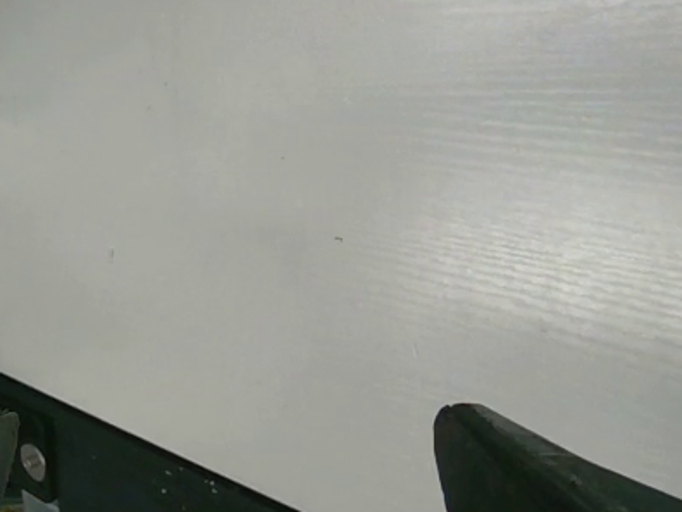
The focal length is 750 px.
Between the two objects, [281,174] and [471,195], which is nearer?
[471,195]

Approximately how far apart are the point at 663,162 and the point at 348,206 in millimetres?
118

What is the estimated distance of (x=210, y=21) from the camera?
0.336 m

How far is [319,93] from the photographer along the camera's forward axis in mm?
312

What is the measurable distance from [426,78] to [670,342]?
0.406ft

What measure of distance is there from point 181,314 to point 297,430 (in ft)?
0.289

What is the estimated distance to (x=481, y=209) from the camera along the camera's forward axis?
28.4cm

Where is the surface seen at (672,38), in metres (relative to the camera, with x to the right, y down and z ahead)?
(0.096, -0.064, 0.240)

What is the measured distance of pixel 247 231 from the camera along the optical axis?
1.147 feet

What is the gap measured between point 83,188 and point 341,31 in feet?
0.625

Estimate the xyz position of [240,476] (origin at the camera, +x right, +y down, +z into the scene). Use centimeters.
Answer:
(-5.5, 11.9, 39.0)

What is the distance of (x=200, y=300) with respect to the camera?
37.8 cm

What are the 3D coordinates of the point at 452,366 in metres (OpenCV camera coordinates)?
(0.043, 0.044, 0.305)

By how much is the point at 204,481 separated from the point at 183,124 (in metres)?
0.198

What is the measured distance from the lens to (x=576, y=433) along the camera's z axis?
28.2 centimetres

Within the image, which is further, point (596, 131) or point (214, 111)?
point (214, 111)

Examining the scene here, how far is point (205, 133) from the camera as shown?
0.352 meters

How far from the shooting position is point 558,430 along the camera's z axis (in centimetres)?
28.5

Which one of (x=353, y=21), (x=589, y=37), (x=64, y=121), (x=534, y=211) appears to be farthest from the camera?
(x=64, y=121)

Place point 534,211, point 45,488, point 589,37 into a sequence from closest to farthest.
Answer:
point 589,37
point 534,211
point 45,488

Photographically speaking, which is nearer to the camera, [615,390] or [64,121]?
[615,390]

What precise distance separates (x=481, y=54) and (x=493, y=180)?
44 mm

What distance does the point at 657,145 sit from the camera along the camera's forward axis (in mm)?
248
